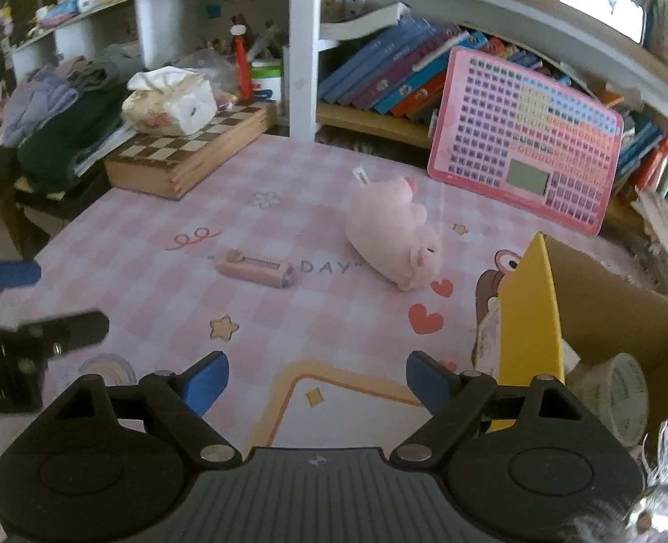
Q1. camera distance: the spot at pixel (405, 183) less than the spot at pixel (308, 52)?
A: No B: Yes
A1. B

Q2. Camera distance of the spot at pixel (336, 214)?
A: 39.6 cm B: 56.5 cm
A2. A

Q3. what depth is the pink pig at (394, 242) at
A: 57.1 cm B: 29.7 cm
A3. B

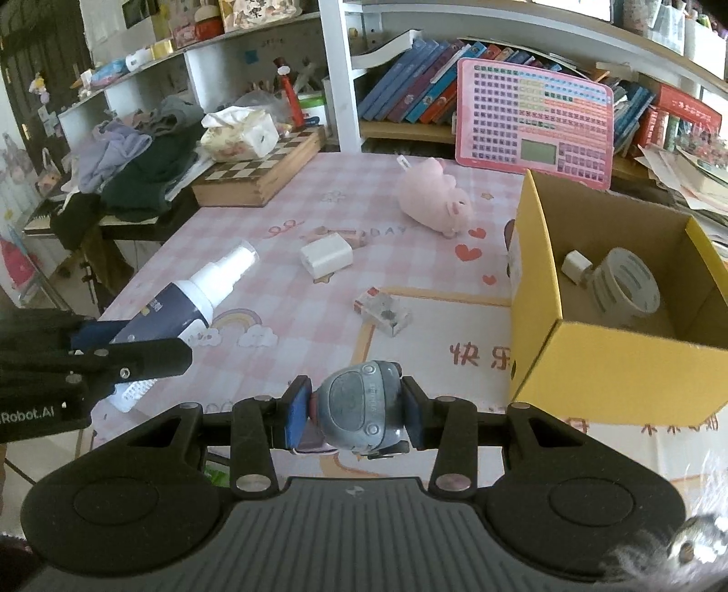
Q4. camera distance: the open yellow cardboard box at (605, 364) less than the white charger cube at (326, 255)?
A: No B: Yes
A4. B

Q5. Camera distance of the pink plush pig at (432, 196)?
A: 21.3 cm B: 144.9 cm C: 40.4 cm D: 76.5 cm
A5. C

Q6. what depth is the rounded grey-blue gadget at (360, 405) at
A: 12.4 cm B: 24.9 cm C: 6.2 cm
A6. A

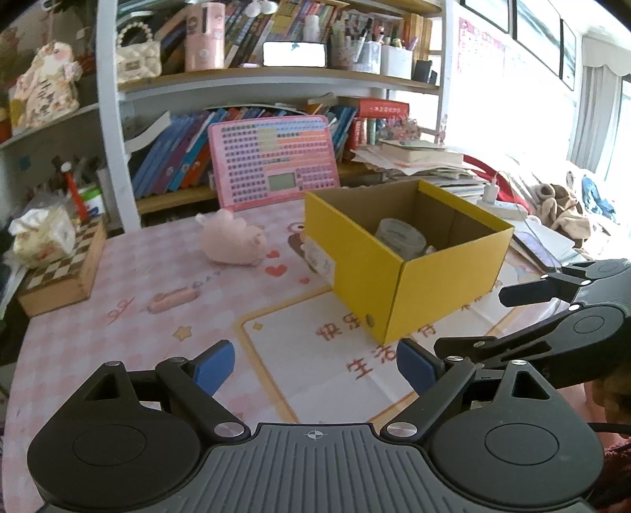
Q7. camera distance: the pink worktop at (130, 292) less than the spot at pixel (234, 404)?
A: No B: Yes
A7. A

Q8. Camera distance of the pink plush pig at (233, 243)?
A: 44.4 cm B: 27.3 cm
A8. A

Q9. what depth is the spot at pixel (293, 430) at
A: 6.0 cm B: 52.9 cm C: 25.7 cm D: 12.5 cm
A9. A

